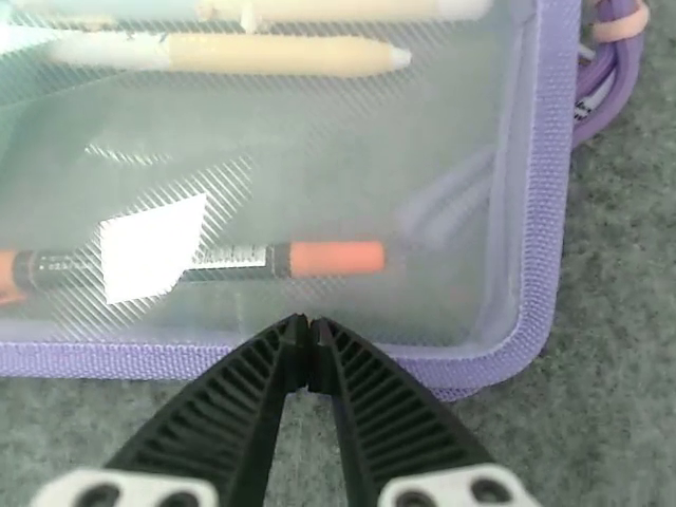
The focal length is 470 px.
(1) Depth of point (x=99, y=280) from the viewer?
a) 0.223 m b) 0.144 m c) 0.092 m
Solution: b)
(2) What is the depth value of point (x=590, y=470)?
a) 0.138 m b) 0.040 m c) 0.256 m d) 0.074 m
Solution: a)
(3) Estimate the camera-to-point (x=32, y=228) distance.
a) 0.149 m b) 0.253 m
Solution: a)
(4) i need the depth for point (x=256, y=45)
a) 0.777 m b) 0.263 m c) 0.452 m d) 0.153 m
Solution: d)
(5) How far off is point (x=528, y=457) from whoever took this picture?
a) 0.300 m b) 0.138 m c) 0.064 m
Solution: b)
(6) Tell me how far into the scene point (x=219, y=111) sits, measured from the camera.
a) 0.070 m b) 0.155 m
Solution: b)
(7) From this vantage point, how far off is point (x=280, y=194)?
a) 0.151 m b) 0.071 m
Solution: a)
